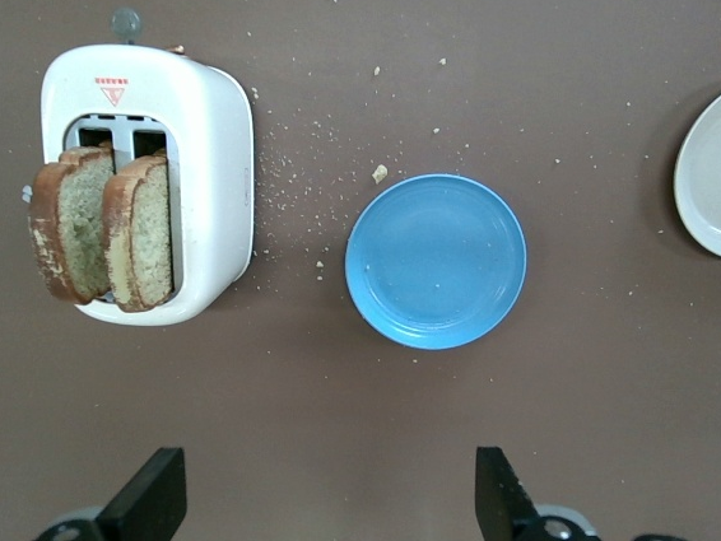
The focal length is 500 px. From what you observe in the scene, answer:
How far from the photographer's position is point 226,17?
1.628 feet

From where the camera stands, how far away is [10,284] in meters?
0.570

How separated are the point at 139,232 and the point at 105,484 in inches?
18.24

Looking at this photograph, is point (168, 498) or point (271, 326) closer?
point (168, 498)

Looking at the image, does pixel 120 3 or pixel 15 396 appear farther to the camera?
pixel 15 396

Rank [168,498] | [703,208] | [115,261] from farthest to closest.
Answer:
[703,208] > [115,261] > [168,498]

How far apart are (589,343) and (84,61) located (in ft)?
1.897

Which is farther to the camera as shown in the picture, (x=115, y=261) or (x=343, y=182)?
(x=343, y=182)

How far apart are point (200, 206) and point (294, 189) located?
16.6cm

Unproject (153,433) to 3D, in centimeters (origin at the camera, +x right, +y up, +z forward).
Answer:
(-26.1, -20.6, 62.0)

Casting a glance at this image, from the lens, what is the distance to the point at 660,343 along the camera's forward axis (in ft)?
1.922

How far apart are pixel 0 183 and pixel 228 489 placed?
453mm

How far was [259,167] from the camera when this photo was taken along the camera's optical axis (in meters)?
0.534

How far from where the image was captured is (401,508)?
647 mm

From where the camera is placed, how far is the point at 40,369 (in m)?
0.598

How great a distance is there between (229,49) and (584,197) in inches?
16.12

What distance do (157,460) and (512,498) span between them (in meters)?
0.097

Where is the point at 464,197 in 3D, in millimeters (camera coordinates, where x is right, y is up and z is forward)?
(111, 78, 530)

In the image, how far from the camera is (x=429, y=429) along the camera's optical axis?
61.7cm

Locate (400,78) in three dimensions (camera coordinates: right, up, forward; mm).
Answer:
(42, 199, 511)

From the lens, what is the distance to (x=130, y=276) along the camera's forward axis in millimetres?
329

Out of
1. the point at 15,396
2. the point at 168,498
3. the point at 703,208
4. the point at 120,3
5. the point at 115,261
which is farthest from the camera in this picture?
the point at 15,396

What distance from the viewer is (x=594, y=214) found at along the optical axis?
546 millimetres
